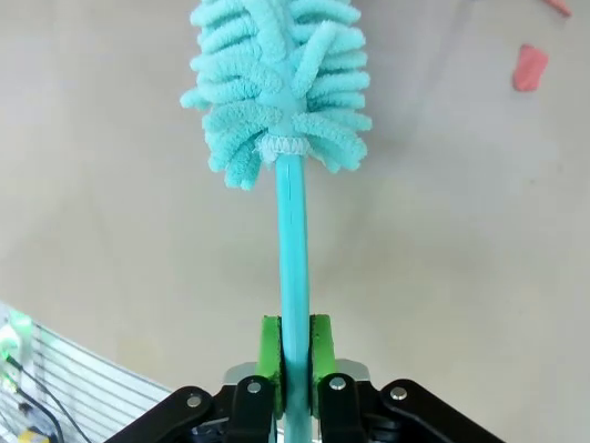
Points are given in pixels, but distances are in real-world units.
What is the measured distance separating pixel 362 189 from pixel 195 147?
0.129 m

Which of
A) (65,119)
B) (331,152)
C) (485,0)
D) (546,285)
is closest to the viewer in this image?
(331,152)

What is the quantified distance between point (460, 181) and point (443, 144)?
0.029 m

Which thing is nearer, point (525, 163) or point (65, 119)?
point (525, 163)

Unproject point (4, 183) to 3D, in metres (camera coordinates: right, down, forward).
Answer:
(-0.304, -0.040, 0.342)

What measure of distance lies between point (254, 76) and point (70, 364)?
2.071ft

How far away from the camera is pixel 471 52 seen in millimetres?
248

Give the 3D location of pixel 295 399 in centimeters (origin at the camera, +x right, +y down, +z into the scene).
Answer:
(0.1, 5.8, 12.3)

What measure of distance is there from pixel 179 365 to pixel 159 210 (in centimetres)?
14.6

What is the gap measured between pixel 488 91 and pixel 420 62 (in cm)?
5.3

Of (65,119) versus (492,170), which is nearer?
(492,170)

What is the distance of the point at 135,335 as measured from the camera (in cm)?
34.6

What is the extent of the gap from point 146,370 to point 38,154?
236 mm

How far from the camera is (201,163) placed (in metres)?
0.300

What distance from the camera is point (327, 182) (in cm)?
28.6

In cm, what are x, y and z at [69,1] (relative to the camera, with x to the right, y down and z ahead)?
(-20.6, -20.5, 28.8)

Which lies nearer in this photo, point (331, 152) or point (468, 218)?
point (331, 152)

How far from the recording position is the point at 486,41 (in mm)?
244

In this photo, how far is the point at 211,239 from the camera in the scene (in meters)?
0.311

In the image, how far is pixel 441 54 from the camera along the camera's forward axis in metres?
0.253

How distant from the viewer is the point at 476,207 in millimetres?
271

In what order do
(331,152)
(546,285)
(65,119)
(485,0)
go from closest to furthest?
(331,152) → (485,0) → (546,285) → (65,119)

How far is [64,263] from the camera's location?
13.57 inches
